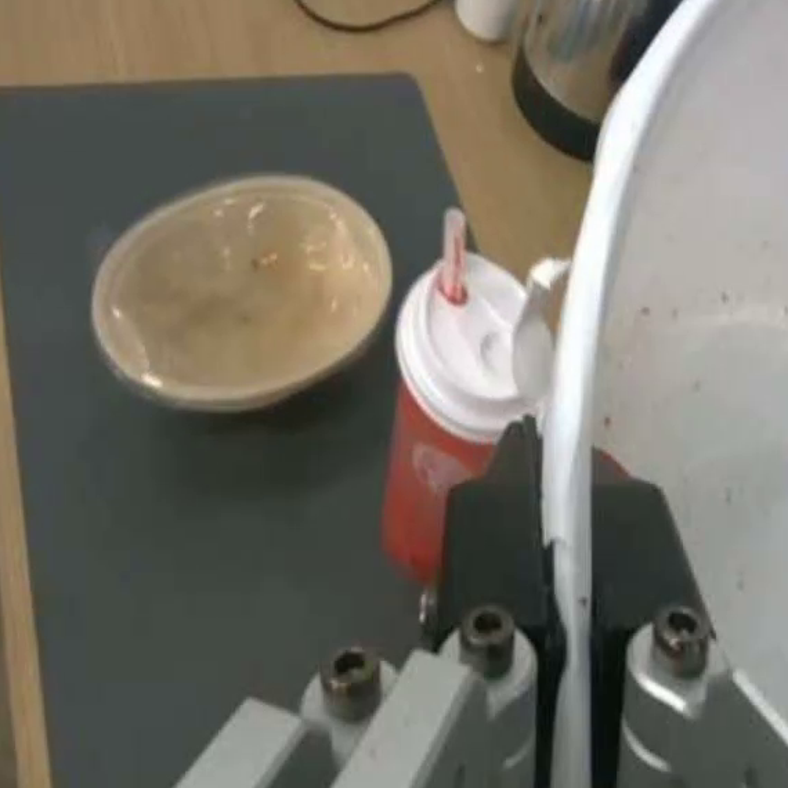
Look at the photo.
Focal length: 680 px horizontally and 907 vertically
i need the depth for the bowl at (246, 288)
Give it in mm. 535 mm
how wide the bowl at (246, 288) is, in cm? 15 cm
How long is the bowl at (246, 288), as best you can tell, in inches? 8 in
